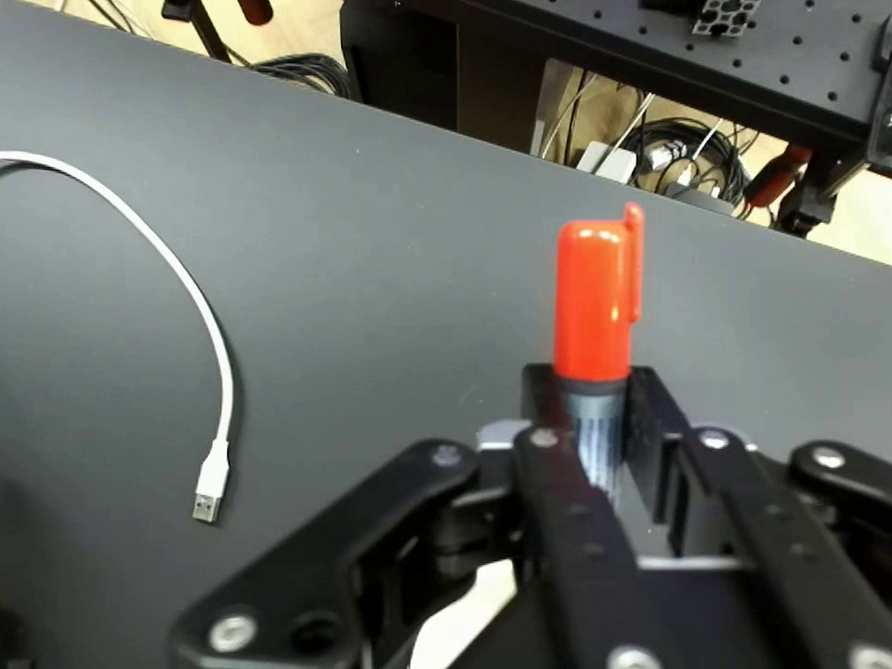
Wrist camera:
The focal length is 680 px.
Along its longest axis, how long is the red cap @ [597, 298]?
a) 2.4 centimetres
b) 3.8 centimetres
Answer: b
How wide is the red cap @ [597, 298], so I know how far to open the claw?
Answer: 2.0 centimetres
